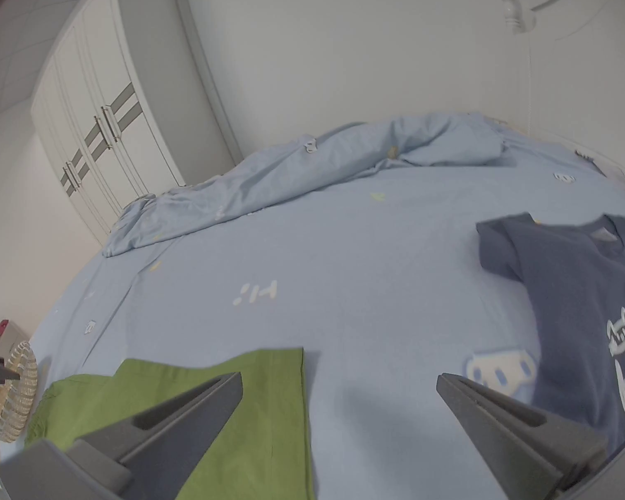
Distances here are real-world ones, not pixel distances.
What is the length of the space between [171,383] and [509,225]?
33.2 cm

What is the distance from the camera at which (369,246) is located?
22.8cm

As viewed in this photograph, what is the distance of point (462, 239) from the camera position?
0.630 feet

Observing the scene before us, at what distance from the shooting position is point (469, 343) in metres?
0.112

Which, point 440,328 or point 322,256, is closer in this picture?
point 440,328

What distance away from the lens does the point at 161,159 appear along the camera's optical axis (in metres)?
0.988

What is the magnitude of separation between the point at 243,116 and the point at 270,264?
1.388 m

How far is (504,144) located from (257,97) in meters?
1.330

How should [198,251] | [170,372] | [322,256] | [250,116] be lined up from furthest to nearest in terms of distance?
[250,116]
[198,251]
[322,256]
[170,372]

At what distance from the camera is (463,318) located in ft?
0.419

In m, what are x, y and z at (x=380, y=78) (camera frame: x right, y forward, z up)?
(0.342, 0.969, 0.943)

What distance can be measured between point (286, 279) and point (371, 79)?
127.2 centimetres

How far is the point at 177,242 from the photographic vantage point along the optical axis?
44.3 centimetres

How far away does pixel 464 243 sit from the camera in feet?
0.613

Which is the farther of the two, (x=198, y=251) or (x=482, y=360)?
(x=198, y=251)

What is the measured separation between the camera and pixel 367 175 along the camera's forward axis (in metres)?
0.413

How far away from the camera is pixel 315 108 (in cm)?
115.2

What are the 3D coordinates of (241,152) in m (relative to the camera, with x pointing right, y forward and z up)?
(-0.497, 1.416, 0.673)

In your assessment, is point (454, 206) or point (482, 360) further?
point (454, 206)

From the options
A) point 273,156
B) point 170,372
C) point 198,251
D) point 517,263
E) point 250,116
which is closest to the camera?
point 517,263

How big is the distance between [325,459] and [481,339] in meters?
0.126

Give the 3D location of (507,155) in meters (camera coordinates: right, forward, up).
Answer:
(0.363, 0.298, 0.193)

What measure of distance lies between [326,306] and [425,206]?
0.631 ft
